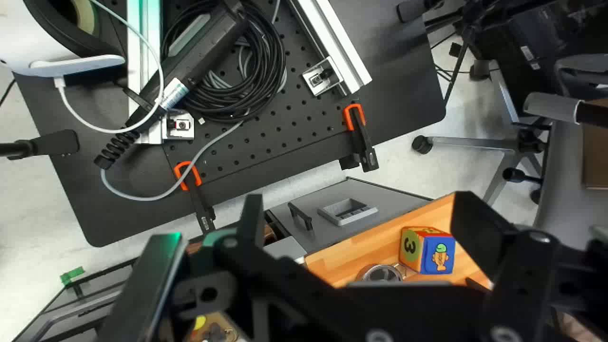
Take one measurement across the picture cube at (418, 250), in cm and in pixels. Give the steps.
Real size ~ 10.5 cm
Edge pixels: (399, 249), (454, 252)
Size in the image = sqrt((454 - 399)**2 + (252 - 249)**2) = 55 px
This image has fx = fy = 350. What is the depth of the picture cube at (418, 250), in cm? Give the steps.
Distance from the camera = focal length * real size / size in the image = 350 * 10.5 / 55 = 66.8 cm
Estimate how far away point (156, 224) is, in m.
0.512
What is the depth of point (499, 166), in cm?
141.2
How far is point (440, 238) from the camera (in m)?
0.668
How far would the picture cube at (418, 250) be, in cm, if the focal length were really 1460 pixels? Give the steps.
Distance from the camera = focal length * real size / size in the image = 1460 * 10.5 / 55 = 278.7 cm
